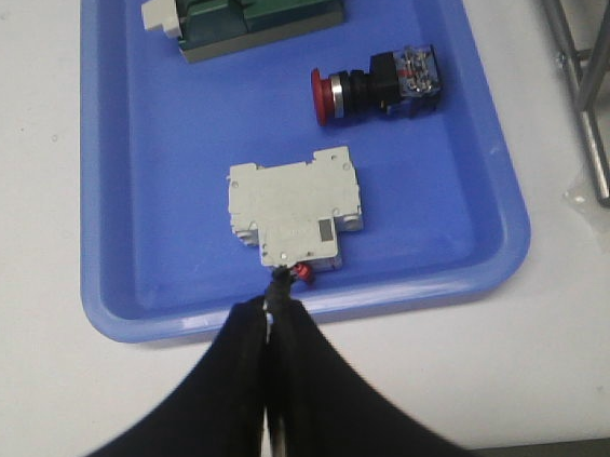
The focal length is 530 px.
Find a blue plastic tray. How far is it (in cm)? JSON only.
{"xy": [167, 122], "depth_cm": 38.5}
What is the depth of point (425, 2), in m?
0.355
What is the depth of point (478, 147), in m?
0.303
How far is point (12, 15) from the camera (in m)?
0.457
